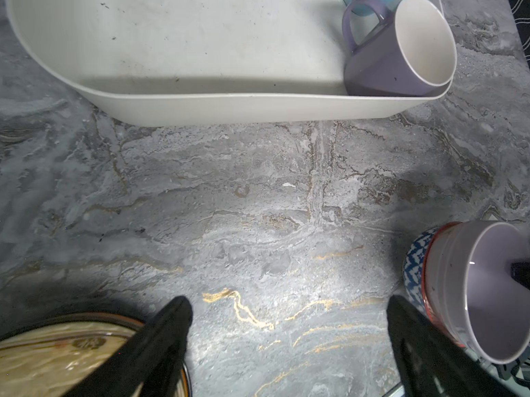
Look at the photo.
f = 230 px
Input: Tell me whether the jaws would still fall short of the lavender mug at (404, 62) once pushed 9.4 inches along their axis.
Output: no
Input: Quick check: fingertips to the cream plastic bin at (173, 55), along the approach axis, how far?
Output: Still 18.8 centimeters.
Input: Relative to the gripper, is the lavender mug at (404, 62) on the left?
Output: no
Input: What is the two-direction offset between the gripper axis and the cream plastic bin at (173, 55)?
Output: Shift 10.9 centimeters left and 8.8 centimeters up.
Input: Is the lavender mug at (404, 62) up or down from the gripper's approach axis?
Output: You'd move up.
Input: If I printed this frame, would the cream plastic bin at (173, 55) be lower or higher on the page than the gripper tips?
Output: In the frame, the cream plastic bin at (173, 55) appears higher than the gripper tips.
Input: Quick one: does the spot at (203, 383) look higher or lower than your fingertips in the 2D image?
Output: In the 2D image, the spot at (203, 383) appears lower than the fingertips.
